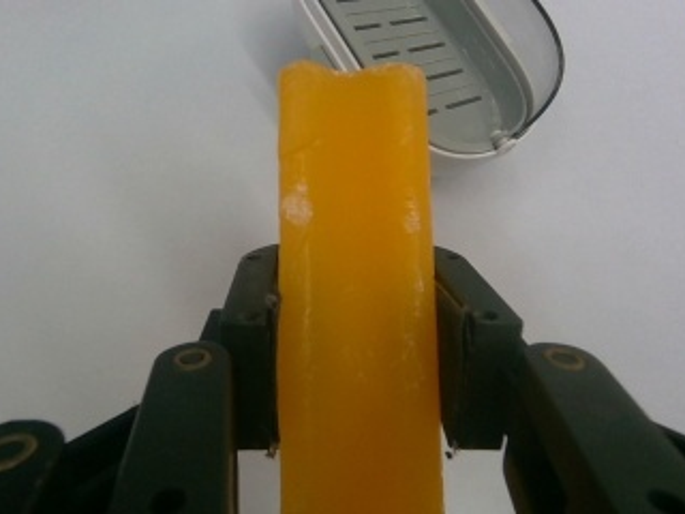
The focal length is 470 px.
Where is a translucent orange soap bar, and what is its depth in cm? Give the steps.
Location: (358, 290)
Edge pixels: (279, 291), (435, 285)
Size in pixels = sqrt((435 - 279)**2 + (291 - 285)**2) = 156 px
Physical size ~ 2.9 cm
Distance = focal length * physical size / size in pixels = 470 * 2.9 / 156 = 8.7 cm
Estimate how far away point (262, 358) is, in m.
0.077
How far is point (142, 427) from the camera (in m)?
0.057
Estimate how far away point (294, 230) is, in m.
0.089
